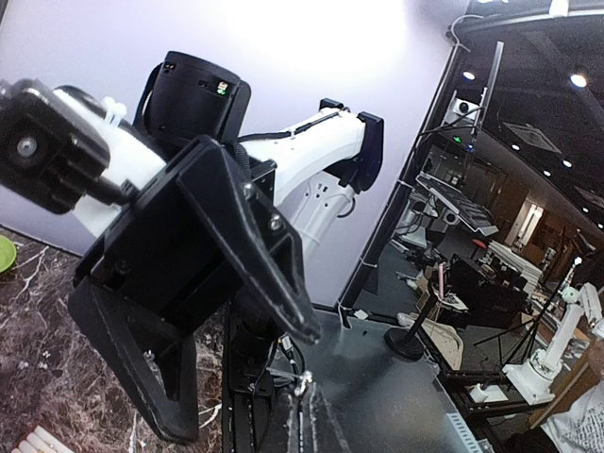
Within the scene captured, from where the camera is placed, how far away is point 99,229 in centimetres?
14.2

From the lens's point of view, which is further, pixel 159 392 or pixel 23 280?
pixel 23 280

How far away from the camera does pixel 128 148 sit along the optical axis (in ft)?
0.466

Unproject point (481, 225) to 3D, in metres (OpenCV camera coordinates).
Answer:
(0.384, -0.005, 0.588)

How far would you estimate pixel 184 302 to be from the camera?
15.2 centimetres

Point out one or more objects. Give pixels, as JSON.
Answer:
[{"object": "mixed jewelry", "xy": [302, 380]}]

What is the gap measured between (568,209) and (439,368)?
572.7cm

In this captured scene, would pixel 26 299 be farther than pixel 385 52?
No

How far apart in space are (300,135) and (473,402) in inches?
26.52

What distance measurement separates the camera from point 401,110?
2.056 feet

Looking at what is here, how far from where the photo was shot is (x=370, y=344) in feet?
2.309

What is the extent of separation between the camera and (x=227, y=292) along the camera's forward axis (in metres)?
0.162

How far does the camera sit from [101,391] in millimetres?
343

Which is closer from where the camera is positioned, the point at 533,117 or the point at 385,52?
the point at 385,52

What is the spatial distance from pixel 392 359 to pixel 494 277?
124.36 inches

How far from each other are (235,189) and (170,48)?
0.569 metres

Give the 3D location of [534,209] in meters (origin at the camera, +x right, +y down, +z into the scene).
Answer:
(3.996, -0.291, 4.358)

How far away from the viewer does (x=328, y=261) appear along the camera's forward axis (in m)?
0.752
